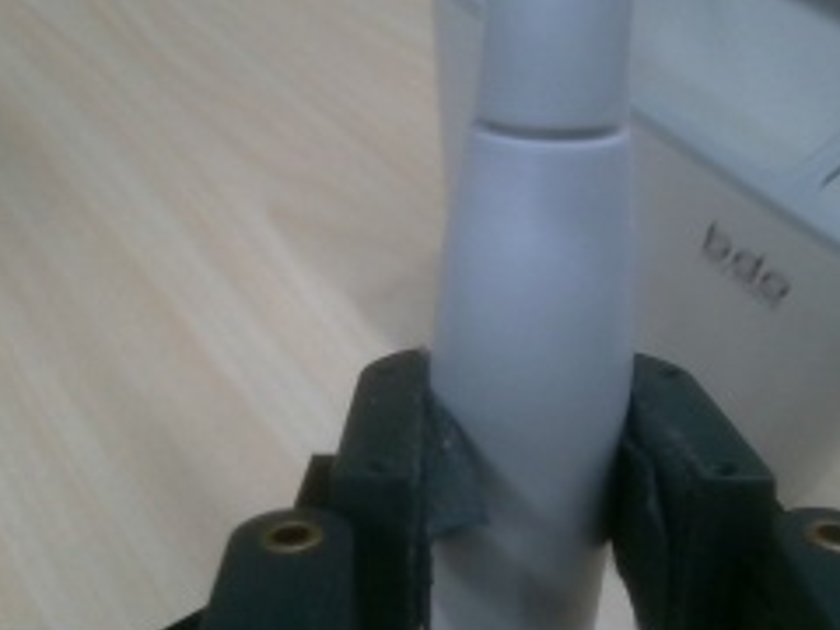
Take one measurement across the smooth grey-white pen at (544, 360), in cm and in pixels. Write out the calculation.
True size ~ 2.3 cm
Edges: (432, 359), (631, 361)
Size in pixels = sqrt((631 - 432)**2 + (361 - 359)**2) = 199 px
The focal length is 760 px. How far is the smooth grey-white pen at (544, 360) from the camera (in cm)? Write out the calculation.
Distance from the camera = focal length * true size / size in pixels = 760 * 2.3 / 199 = 8.8 cm
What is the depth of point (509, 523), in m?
0.089
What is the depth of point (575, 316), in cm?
8.1
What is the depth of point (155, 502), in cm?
22.9
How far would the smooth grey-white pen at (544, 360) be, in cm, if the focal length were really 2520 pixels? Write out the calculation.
Distance from the camera = focal length * true size / size in pixels = 2520 * 2.3 / 199 = 29.1 cm
